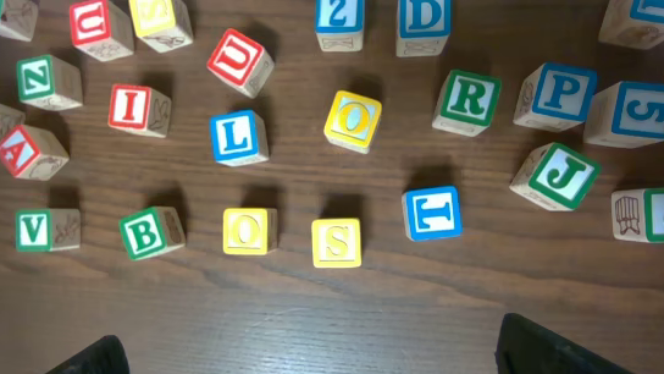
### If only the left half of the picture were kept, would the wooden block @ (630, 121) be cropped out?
yes

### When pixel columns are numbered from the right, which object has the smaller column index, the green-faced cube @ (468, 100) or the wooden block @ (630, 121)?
the wooden block

